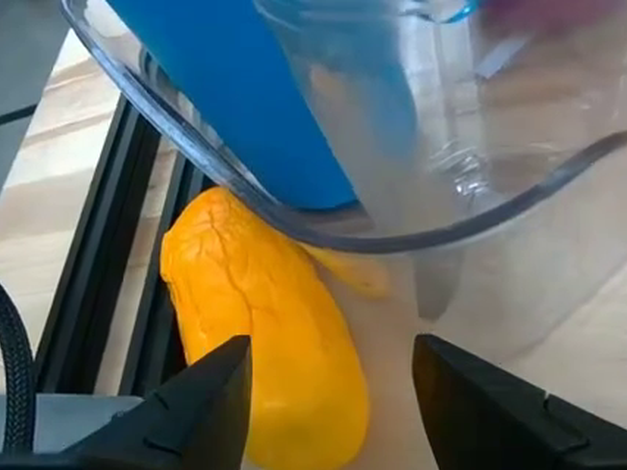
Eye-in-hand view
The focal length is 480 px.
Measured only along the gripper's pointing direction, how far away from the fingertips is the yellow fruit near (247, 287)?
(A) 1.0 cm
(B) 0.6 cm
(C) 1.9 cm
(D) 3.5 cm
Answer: (D) 3.5 cm
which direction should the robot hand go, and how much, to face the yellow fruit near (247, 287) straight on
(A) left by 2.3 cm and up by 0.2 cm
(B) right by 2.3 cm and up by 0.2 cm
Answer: (A) left by 2.3 cm and up by 0.2 cm
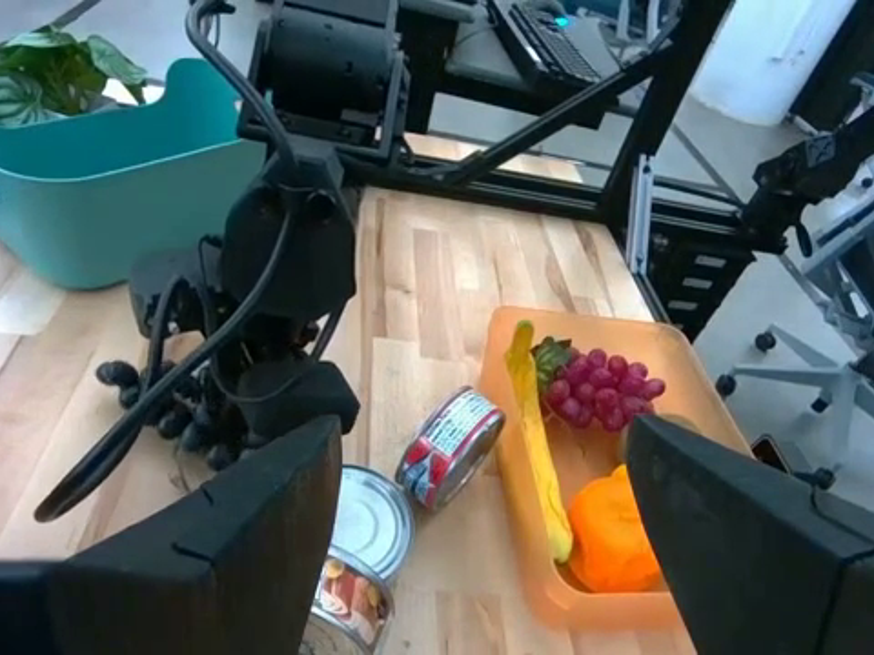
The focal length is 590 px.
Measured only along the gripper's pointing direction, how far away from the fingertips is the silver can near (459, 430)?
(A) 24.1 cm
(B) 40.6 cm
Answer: (A) 24.1 cm
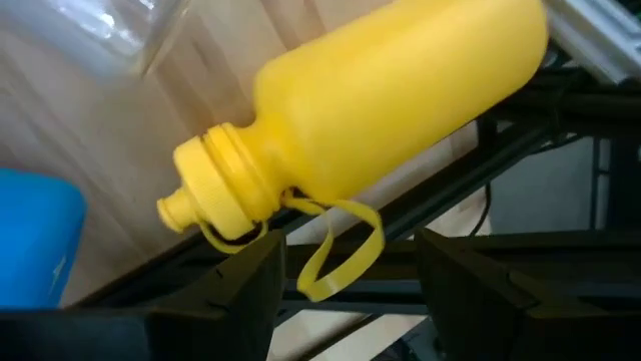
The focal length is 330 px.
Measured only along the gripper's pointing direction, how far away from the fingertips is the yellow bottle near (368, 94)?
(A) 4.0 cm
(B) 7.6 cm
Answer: (A) 4.0 cm
